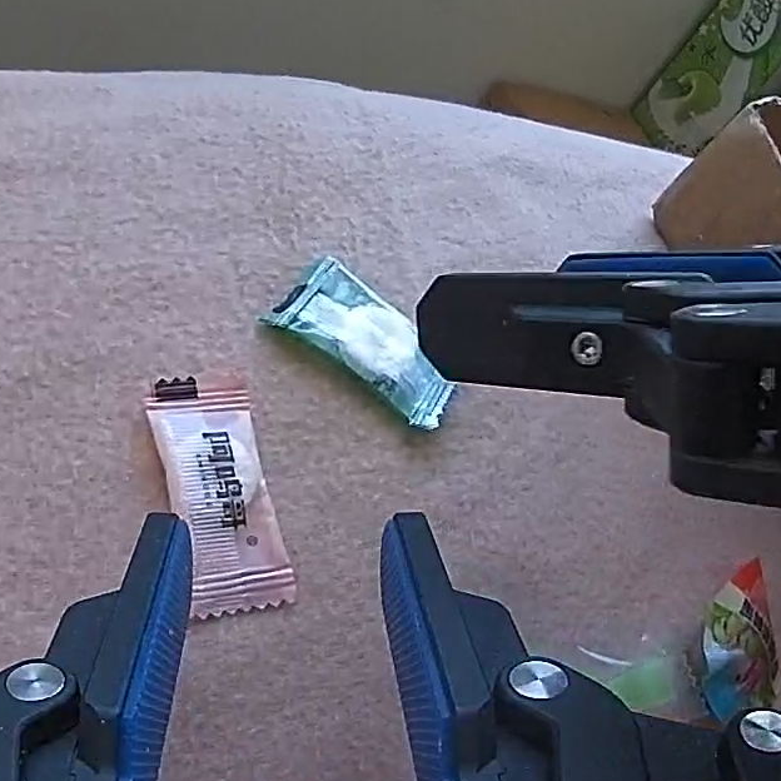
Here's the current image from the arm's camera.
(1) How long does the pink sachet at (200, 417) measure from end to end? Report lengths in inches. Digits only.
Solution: 1.9
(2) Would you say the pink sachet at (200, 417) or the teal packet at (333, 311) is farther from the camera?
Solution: teal packet
